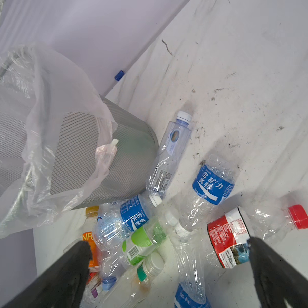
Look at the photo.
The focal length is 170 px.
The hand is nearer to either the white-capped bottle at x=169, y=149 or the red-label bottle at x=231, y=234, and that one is the red-label bottle.
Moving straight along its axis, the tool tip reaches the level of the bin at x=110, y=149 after nineteen centimetres.
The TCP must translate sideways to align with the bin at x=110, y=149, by nine centimetres to the left.
